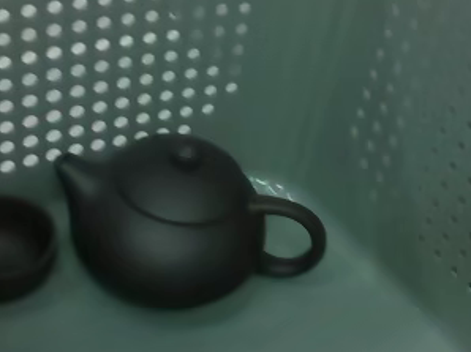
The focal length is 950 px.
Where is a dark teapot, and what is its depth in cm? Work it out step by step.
Location: (166, 215)
Endpoints: (75, 242), (276, 199)
Apparent size = √((276 - 75)² + (242 - 199)²) = 206 px
True size ≈ 8.3 cm
Distance = focal length × true size / apparent size = 950 × 8.3 / 206 = 38.3 cm
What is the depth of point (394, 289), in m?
0.419
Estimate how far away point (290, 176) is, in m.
0.451
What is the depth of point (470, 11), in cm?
34.2
